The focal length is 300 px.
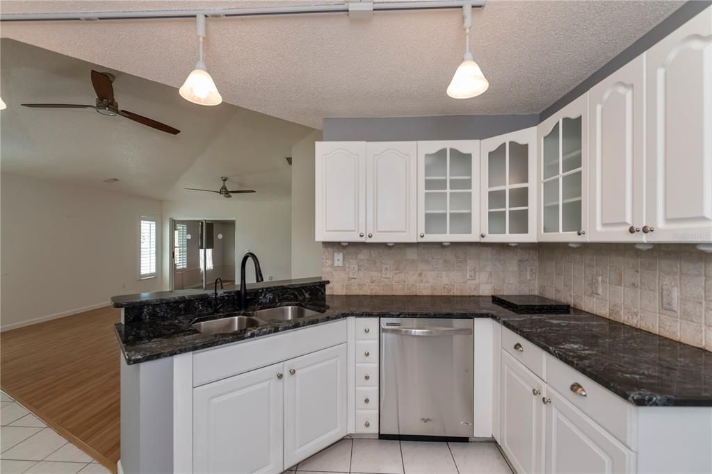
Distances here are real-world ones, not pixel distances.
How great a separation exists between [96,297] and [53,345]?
7.52 feet

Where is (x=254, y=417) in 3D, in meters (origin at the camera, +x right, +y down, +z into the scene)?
(-0.51, 0.91, 1.48)

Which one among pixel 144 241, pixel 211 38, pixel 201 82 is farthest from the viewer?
pixel 144 241

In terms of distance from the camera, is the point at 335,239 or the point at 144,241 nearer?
the point at 335,239

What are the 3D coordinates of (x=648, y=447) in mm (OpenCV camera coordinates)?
(887, 640, 895)

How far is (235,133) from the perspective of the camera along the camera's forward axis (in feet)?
15.6

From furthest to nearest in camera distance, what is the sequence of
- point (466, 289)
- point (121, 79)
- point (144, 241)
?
point (144, 241) → point (121, 79) → point (466, 289)

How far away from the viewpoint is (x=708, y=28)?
37.4 inches

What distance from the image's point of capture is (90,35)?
4.78ft

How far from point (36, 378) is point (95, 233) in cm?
383

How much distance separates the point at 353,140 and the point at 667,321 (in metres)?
2.19

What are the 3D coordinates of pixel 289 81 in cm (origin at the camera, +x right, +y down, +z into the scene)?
(-42, -99, 188)

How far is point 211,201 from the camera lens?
761cm

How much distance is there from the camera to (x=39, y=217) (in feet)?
16.0

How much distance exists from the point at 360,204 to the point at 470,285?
3.79 ft

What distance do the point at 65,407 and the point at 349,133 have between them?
10.6ft

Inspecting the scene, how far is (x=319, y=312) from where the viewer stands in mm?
1926

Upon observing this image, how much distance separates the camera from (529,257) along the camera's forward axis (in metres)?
2.44

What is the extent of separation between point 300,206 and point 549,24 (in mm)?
3429

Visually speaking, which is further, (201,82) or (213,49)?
(213,49)

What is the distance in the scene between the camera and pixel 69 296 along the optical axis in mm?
5270

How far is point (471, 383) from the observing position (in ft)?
6.23

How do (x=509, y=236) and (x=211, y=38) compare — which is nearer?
(x=211, y=38)
